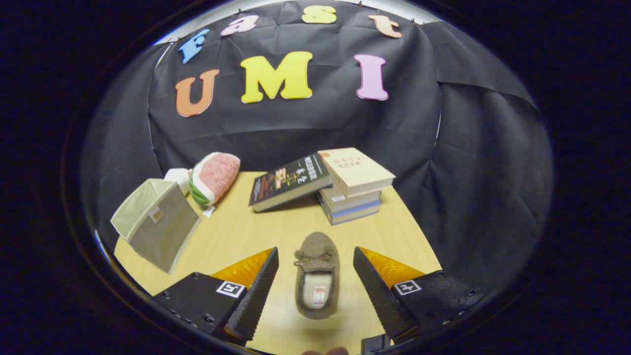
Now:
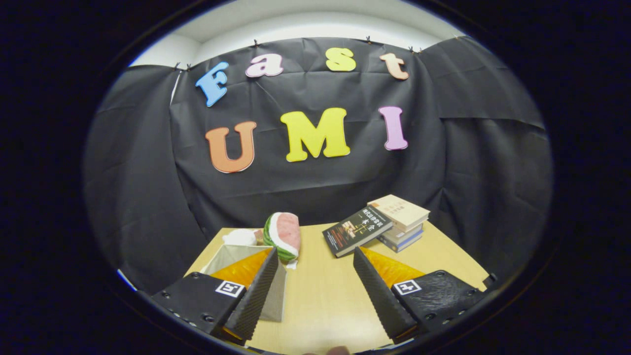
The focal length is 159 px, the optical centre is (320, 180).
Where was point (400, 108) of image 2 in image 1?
[383, 59]
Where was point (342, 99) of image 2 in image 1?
[312, 44]
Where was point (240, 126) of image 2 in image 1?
[204, 74]
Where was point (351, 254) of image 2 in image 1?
[272, 212]
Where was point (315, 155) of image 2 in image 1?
[271, 96]
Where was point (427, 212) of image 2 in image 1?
[390, 176]
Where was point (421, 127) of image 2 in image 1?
[410, 85]
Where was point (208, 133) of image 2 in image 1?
[178, 84]
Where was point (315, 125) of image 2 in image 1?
[275, 67]
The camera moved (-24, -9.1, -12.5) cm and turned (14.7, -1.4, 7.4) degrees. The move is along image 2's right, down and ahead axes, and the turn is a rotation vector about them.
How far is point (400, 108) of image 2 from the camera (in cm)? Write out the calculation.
Same point in image 1: (383, 59)
Lens distortion: too large to triangulate
Depth by eye ≈ 80.9 cm
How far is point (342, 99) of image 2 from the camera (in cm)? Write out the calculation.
Same point in image 1: (312, 44)
Lens distortion: too large to triangulate
Depth by eye ≈ 78.8 cm
